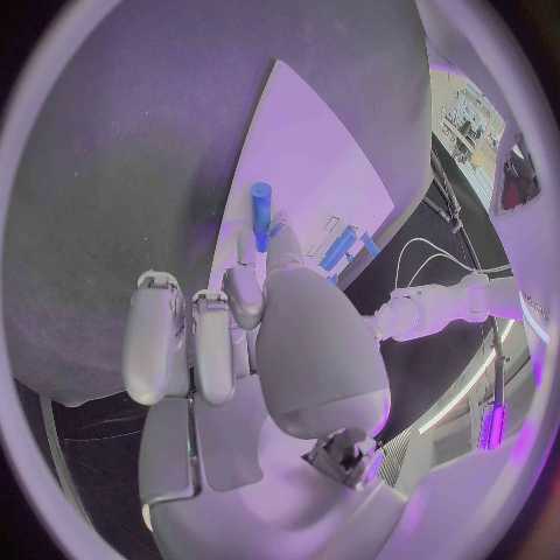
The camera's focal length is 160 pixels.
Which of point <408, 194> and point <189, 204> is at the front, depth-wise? point <189, 204>
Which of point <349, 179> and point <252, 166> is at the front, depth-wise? point <252, 166>
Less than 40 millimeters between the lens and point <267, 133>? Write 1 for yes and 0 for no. 0
